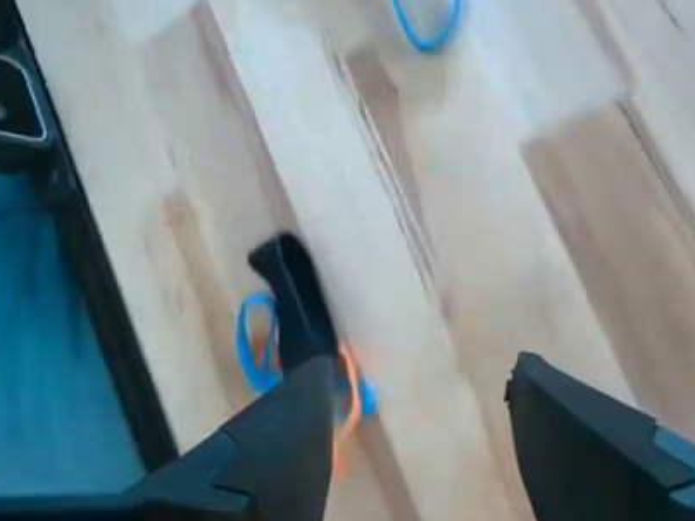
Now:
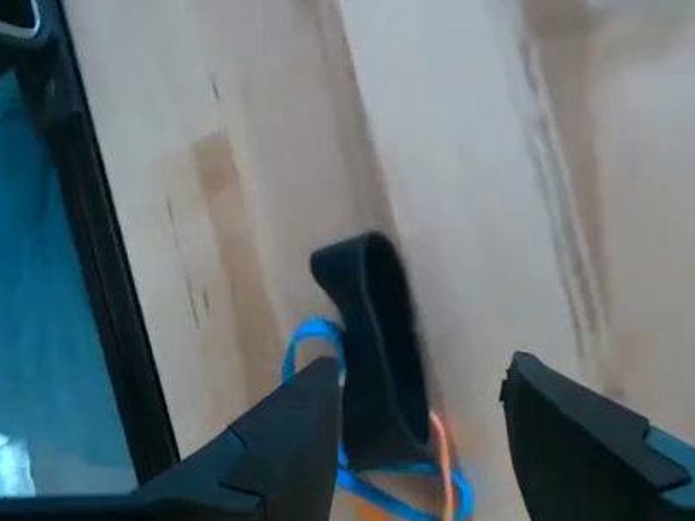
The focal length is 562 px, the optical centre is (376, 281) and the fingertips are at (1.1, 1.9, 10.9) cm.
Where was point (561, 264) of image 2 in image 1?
[404, 235]
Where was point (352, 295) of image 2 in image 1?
[277, 275]
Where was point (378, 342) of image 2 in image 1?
[297, 302]
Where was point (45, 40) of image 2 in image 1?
[50, 143]
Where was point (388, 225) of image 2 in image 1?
[294, 224]
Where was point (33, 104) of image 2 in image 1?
[39, 190]
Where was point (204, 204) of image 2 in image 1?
[173, 239]
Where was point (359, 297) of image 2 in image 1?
[282, 275]
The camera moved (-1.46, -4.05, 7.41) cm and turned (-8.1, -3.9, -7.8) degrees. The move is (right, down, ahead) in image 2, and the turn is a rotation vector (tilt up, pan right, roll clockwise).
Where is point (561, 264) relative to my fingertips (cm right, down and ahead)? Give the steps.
Same point in image 1: (404, 235)
Lens distortion: small
Without the rotation = (404, 235) rotated by (8.1, 3.9, 7.8) degrees = (455, 160)
Shift in x = 455 - 561 = -106 px
Pixels from centre = 455 - 376 = 79 px
Depth = (focal length · move right - pixels from centre · move ahead) / shift = (562 · (-1.46) - 79 · 7.41) / (-106) = (-820.52 - 585.39) / (-106) = -1405.91 / (-106) = 13.3 cm
Right of the camera = (x - centre x) · depth / focal length = (561 - 376) · 13.3 / 562 = 4.4 cm
Down from the camera = (y - centre y) · depth / focal length = (264 - 281) · 13.3 / 562 = -0.4 cm
Offset = (right, down, depth) - fingertips = (4.4, -0.4, 13.3) - (1.1, 1.9, 10.9) = (3.3, -2.3, 2.4) cm
Is that point where the fingertips would close? no
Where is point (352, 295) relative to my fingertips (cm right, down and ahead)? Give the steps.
Same point in image 1: (277, 275)
Lens distortion: small
Without the rotation = (277, 275) rotated by (8.1, 3.9, 7.8) degrees = (322, 185)
Shift in y = 185 - 295 = -110 px
Pixels from centre = 185 - 281 = -96 px
Depth = (focal length · move down - pixels from centre · move ahead) / shift = (562 · (-4.05) - (-96) · 7.41) / (-110) = (-2276.1 - (-711.36)) / (-110) = -1564.74 / (-110) = 14.2 cm
Right of the camera = (x - centre x) · depth / focal length = (352 - 376) · 14.2 / 562 = -0.6 cm
Down from the camera = (y - centre y) · depth / focal length = (295 - 281) · 14.2 / 562 = 0.4 cm
Offset = (right, down, depth) - fingertips = (-0.6, 0.4, 14.2) - (1.1, 1.9, 10.9) = (-1.7, -1.5, 3.3) cm
Is that point where the fingertips would close? no
